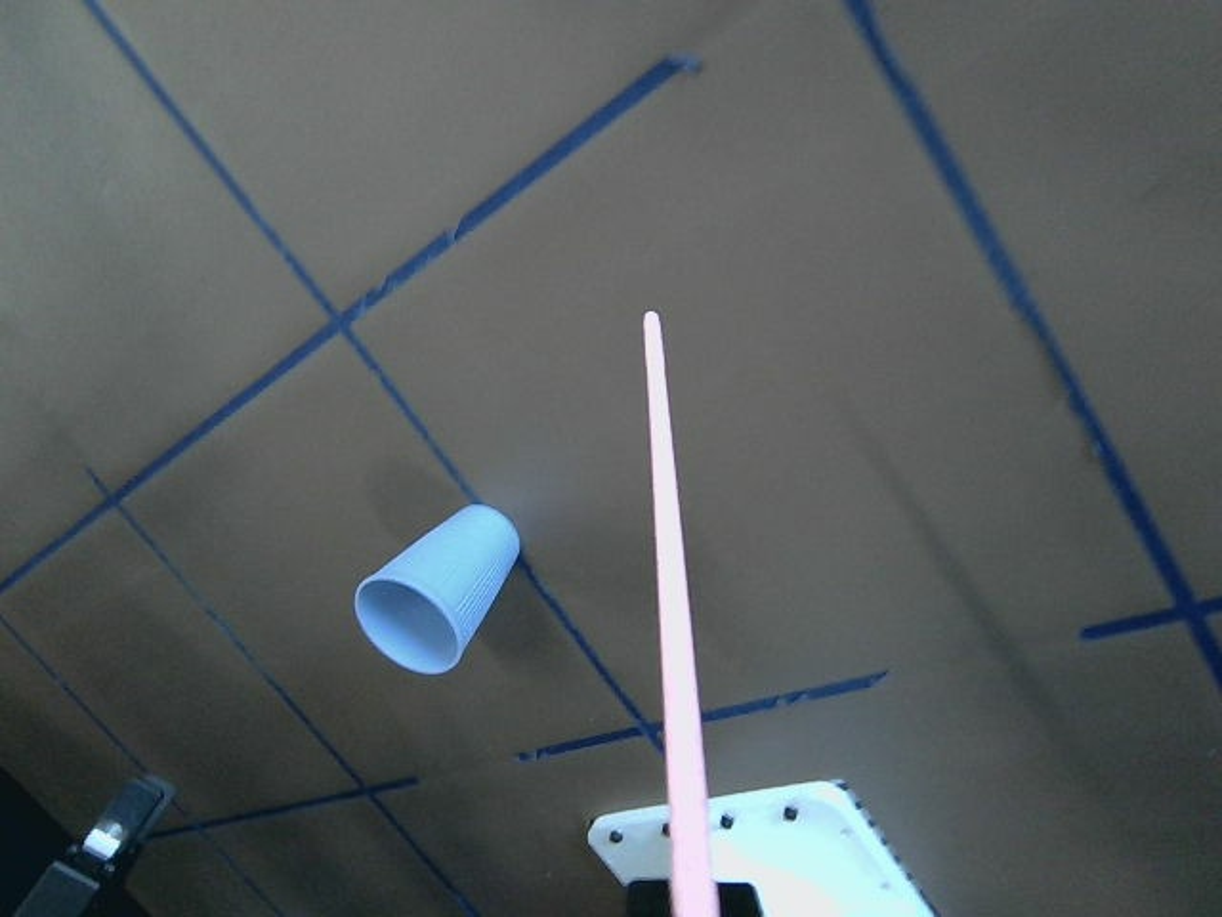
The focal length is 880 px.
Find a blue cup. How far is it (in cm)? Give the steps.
Position in the image: (478, 535)
Edge pixels: (381, 650), (509, 522)
Size in pixels = sqrt((509 - 381)^2 + (650 - 522)^2) = 181 px
Physical size: about 12.6 cm
Depth = focal length * physical size / size in pixels = 880 * 12.6 / 181 = 61.3 cm
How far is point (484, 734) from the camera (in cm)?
79.9
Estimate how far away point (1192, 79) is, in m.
0.365
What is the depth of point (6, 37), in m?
0.609
